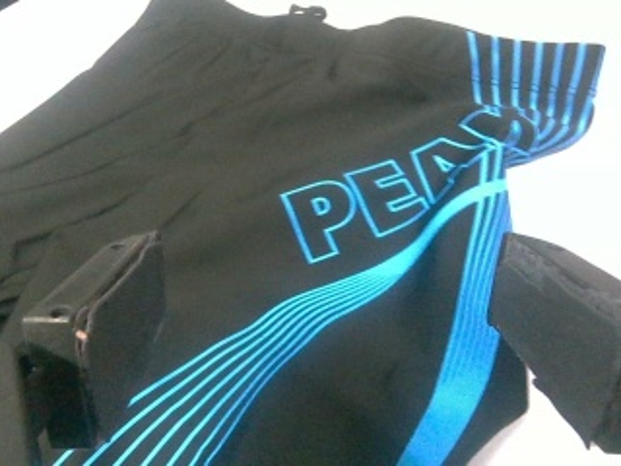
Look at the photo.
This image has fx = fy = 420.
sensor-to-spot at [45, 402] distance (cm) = 6
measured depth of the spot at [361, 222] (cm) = 21
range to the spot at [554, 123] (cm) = 23
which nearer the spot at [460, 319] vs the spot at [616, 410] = spot at [616, 410]
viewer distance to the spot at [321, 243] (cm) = 20
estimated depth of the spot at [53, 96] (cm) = 30
